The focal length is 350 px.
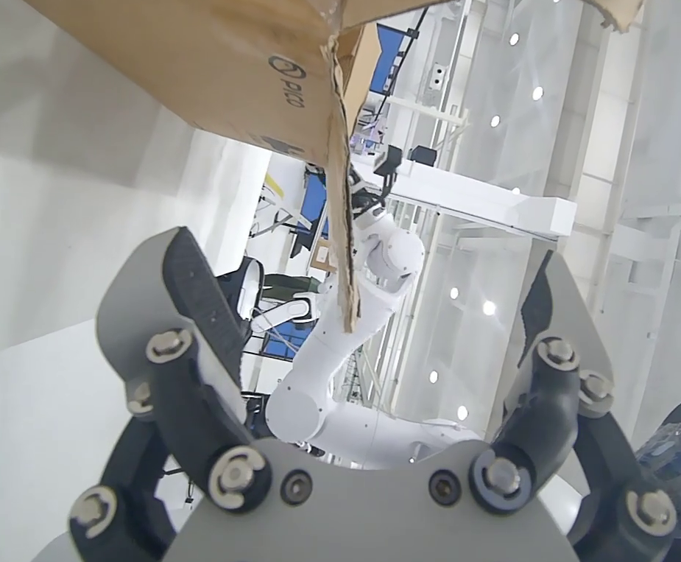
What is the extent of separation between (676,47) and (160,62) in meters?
6.10

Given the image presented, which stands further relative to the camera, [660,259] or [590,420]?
[660,259]

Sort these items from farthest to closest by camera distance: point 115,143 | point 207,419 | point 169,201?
point 169,201
point 115,143
point 207,419

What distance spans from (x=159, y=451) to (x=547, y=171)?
588.3cm

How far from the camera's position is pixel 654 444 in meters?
0.46

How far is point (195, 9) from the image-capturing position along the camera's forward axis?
13.6 centimetres

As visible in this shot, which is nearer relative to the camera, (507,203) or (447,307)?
(507,203)

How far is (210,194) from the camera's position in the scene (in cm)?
53.2

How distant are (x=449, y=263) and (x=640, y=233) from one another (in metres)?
2.94

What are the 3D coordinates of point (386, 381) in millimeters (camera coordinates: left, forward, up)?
(-855, 6685, -1857)

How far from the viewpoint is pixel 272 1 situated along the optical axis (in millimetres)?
129

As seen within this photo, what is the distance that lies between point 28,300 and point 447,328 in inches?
257.36

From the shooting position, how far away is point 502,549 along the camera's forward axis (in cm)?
5.3

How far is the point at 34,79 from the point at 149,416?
22.0cm

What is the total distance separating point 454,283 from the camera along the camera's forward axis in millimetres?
6347

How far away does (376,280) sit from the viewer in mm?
602

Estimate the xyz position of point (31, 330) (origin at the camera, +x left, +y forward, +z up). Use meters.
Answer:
(0.213, 0.256, -0.034)

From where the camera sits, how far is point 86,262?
0.30m

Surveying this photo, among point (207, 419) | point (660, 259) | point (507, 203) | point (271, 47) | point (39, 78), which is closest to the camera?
point (207, 419)

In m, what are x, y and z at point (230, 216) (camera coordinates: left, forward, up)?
(0.207, 0.676, 0.122)

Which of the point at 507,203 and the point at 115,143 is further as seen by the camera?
the point at 507,203

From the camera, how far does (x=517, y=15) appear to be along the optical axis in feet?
17.18

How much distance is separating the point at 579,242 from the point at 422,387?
3630mm
